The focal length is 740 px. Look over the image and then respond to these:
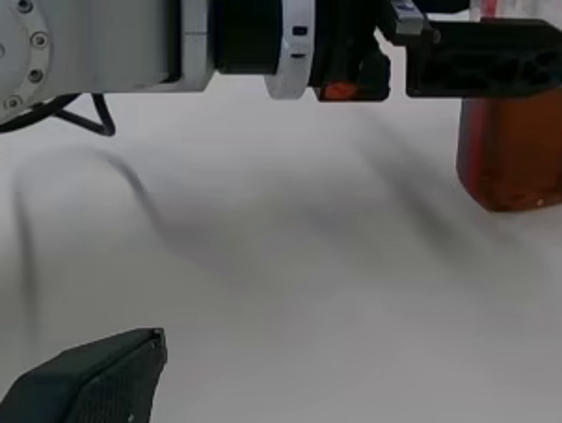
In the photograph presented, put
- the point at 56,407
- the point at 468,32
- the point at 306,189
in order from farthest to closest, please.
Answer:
the point at 306,189 → the point at 468,32 → the point at 56,407

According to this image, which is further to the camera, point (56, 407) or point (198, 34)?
point (198, 34)

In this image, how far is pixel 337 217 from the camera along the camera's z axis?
326mm

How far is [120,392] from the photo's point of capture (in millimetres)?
85

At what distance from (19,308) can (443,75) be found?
183 mm

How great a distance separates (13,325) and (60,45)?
0.340 ft

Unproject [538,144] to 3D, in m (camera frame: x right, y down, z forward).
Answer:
(0.112, -0.029, 0.315)

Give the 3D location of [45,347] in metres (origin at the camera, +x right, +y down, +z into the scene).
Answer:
(-0.085, 0.050, 0.269)

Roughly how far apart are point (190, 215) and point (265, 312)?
0.08 metres

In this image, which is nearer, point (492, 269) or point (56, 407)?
point (56, 407)

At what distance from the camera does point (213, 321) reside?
274 millimetres

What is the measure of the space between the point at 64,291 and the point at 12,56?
0.09 meters

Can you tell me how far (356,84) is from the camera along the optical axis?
0.30 m

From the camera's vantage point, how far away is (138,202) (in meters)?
0.35

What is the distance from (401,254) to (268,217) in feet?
0.21

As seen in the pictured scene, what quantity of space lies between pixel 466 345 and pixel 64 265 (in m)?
0.17

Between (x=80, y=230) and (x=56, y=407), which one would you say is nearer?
(x=56, y=407)

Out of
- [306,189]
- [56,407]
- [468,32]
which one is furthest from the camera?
[306,189]

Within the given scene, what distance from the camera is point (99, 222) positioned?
0.33m

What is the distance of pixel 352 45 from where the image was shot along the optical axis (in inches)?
11.20

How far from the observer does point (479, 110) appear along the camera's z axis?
315 mm

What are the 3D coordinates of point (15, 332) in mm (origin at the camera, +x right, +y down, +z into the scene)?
(-98, 45, 277)

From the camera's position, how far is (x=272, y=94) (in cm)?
30.2
